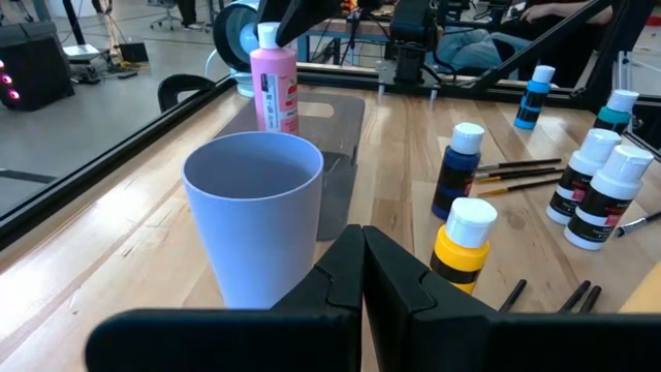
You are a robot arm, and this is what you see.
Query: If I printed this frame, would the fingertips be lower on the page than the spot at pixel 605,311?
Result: nope
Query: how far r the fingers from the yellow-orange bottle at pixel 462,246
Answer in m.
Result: 0.12m
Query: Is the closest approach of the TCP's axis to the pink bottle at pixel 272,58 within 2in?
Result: nope
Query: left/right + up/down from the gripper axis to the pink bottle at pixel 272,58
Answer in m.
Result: 0.07m to the left, 0.06m up
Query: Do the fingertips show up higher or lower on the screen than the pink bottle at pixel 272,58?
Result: lower
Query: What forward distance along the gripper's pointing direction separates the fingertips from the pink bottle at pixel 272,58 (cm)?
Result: 28cm
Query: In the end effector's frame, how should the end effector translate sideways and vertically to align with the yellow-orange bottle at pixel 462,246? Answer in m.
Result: 0.07m to the right, 0.05m down
